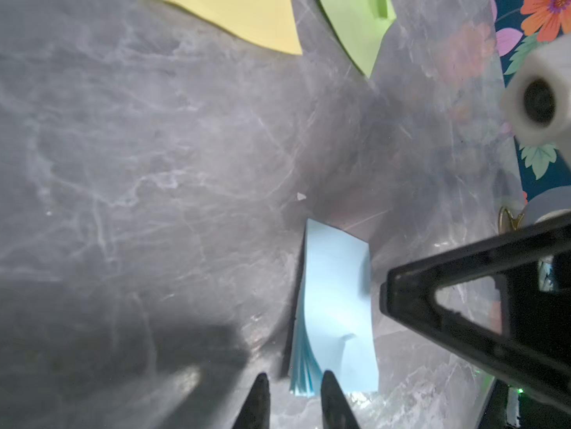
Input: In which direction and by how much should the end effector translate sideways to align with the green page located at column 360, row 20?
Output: Right 4.0 cm.
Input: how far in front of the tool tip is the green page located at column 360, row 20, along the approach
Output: 15.3 cm.
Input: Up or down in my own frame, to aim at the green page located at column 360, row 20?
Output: Up.
